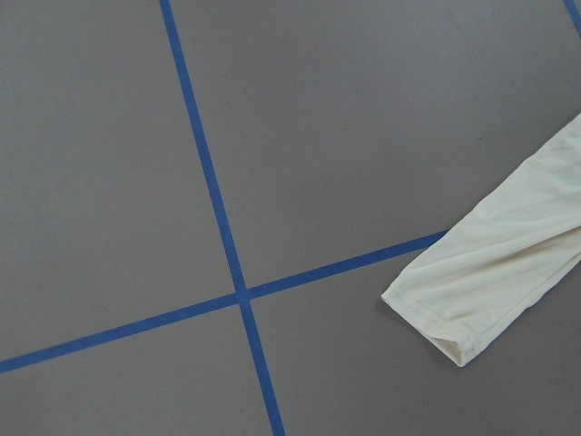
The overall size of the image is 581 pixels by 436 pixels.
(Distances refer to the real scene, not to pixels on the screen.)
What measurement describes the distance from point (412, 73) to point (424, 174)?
0.10 metres

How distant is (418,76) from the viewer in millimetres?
419

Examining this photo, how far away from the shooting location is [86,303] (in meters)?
0.38

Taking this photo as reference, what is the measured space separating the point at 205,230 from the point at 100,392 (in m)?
0.17

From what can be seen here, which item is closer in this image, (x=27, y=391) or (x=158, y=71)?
(x=27, y=391)

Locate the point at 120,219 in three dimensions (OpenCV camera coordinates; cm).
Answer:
(-15.9, -0.1, 39.4)

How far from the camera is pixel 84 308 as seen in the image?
1.244 ft

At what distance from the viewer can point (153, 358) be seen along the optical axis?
1.217 feet

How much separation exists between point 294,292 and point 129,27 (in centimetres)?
31.6

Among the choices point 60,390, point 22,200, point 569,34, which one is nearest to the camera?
point 60,390

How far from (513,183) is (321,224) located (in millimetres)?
184

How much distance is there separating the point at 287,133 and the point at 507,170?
0.700ft

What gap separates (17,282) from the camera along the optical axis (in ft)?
1.26

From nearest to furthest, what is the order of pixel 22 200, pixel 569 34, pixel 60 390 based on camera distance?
1. pixel 60 390
2. pixel 22 200
3. pixel 569 34

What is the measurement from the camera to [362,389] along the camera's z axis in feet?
1.20

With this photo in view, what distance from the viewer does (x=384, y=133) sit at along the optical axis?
1.339 feet

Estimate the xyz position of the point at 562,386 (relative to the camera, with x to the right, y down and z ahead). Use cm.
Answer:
(23.6, 14.4, 36.4)

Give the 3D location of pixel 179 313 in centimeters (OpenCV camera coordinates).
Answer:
(-10.0, 8.3, 37.8)

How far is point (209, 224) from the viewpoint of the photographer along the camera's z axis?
0.39m

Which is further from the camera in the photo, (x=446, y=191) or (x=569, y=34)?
(x=569, y=34)

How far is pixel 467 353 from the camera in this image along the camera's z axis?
0.36 metres

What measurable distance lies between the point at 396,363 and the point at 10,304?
0.35 metres

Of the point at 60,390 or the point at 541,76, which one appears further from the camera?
the point at 541,76
